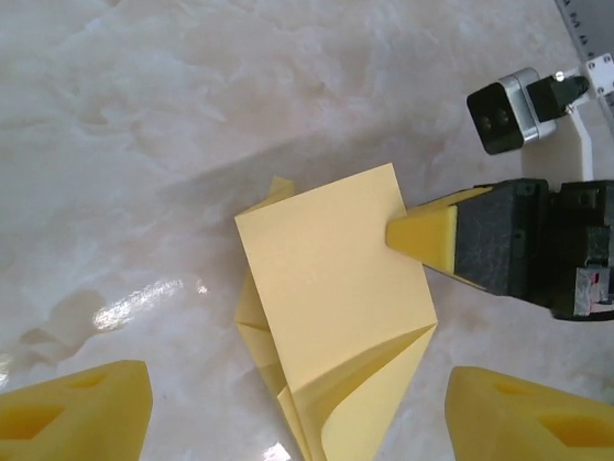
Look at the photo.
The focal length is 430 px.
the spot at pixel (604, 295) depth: 20.8 centimeters
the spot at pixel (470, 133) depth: 38.3 centimeters
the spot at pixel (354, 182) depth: 23.8 centimeters
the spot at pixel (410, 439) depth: 29.3 centimeters
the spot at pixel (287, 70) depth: 29.9 centimeters
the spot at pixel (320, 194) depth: 22.8 centimeters
